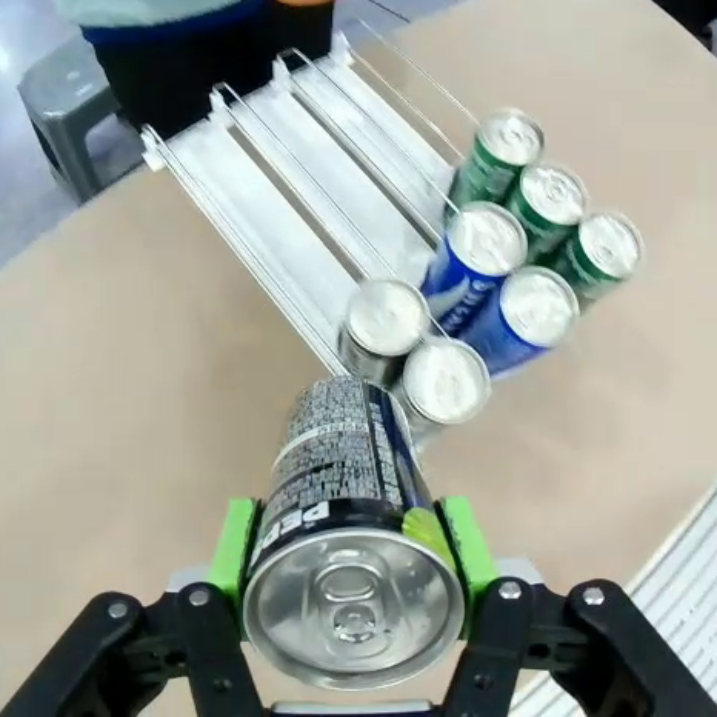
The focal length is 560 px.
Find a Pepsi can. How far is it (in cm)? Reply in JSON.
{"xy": [526, 317], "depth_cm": 32.9}
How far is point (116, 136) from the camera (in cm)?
144.7
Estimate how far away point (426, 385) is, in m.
0.330
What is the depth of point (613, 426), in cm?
45.9
